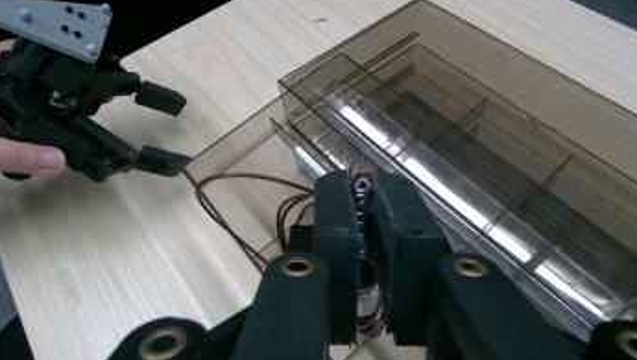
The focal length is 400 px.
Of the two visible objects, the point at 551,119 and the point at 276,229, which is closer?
the point at 551,119

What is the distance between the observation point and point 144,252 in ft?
1.054

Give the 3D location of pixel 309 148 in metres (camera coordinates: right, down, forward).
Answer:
(-0.006, -0.021, 0.274)

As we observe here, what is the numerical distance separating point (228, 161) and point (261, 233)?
0.255 ft

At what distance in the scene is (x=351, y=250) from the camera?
0.255 ft

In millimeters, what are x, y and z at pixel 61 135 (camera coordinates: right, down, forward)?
(-174, -30, 274)

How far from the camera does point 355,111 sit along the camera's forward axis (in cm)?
27.4

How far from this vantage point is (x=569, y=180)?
0.273 meters

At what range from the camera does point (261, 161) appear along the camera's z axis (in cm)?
35.9

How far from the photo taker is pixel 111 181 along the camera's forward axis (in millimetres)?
361

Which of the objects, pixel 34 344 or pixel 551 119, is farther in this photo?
pixel 34 344

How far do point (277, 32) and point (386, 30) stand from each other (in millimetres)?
193

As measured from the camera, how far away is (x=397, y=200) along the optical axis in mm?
90

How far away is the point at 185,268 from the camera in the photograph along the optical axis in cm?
31.0

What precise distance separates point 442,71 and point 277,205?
17.2 centimetres

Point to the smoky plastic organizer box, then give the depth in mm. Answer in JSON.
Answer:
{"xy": [527, 132], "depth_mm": 286}

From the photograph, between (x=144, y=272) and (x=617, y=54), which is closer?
(x=144, y=272)

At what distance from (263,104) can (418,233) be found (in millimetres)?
338
